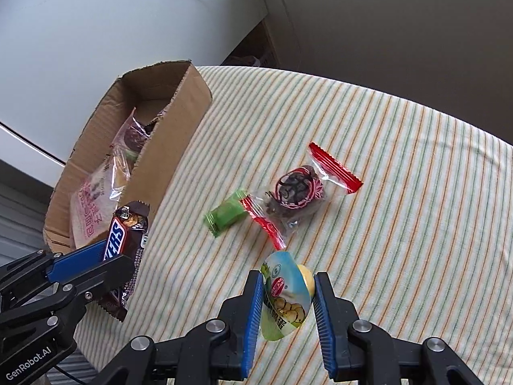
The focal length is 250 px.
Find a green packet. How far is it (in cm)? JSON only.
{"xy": [286, 296], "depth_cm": 9.9}
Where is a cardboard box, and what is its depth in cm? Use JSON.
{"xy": [172, 84], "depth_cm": 25.5}
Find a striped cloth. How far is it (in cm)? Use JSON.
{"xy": [461, 240], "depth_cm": 15.3}
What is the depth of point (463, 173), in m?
0.17
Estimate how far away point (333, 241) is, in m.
0.18
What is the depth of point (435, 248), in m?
0.16
